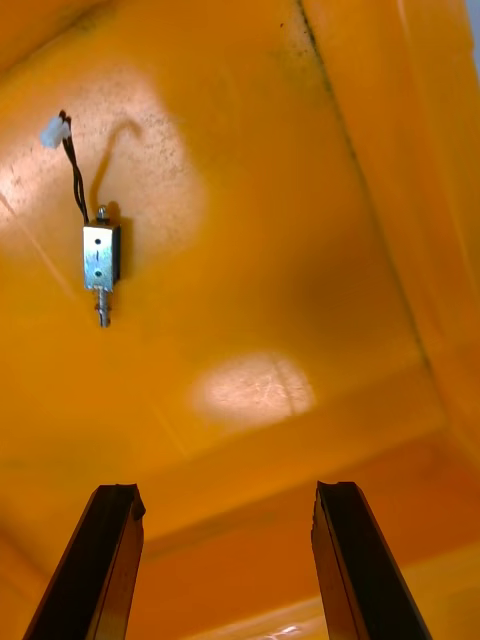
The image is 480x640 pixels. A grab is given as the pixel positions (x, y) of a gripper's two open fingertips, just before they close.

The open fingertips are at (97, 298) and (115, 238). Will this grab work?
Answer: No

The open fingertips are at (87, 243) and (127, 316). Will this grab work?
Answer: No

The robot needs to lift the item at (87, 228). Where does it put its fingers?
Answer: [[67, 265], [142, 275]]

